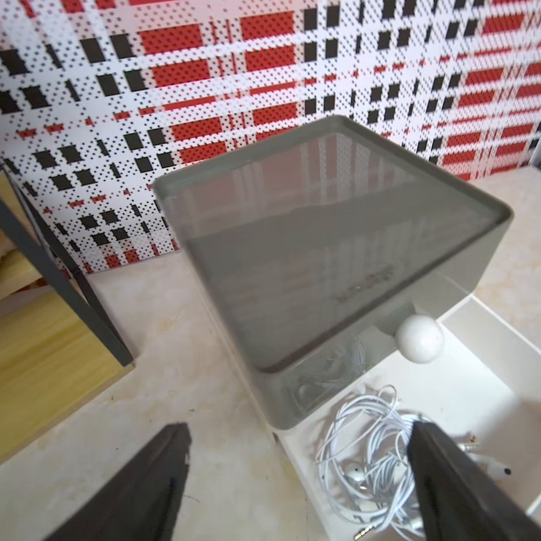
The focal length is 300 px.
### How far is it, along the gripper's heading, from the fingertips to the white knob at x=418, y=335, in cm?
8.2 cm.

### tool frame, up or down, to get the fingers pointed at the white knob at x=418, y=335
Down.

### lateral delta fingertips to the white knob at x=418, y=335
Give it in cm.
Right by 7.1 cm.

